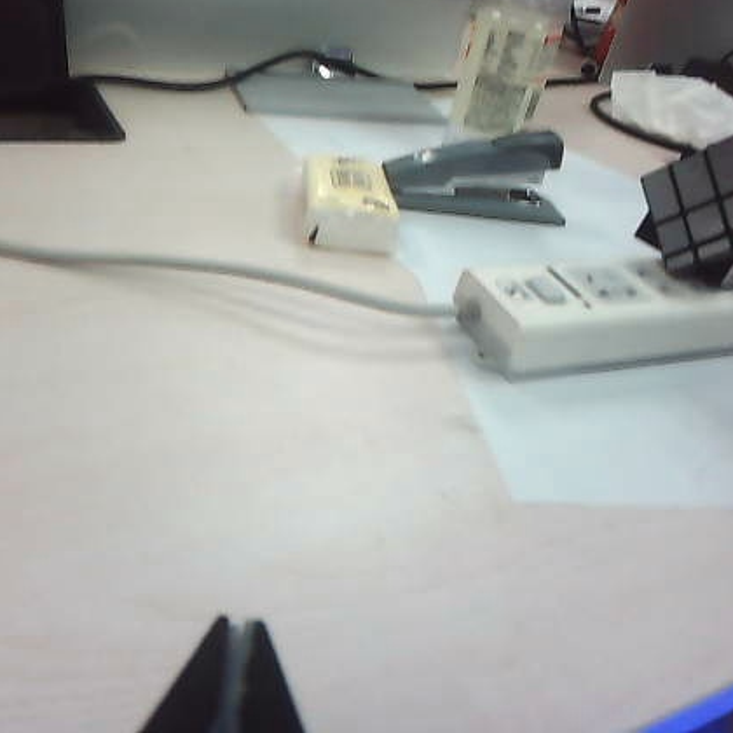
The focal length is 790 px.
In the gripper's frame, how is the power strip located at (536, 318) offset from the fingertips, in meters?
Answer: Right 0.111 m, then down 0.104 m, then forward 0.265 m
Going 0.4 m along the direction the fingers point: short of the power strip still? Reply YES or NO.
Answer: NO
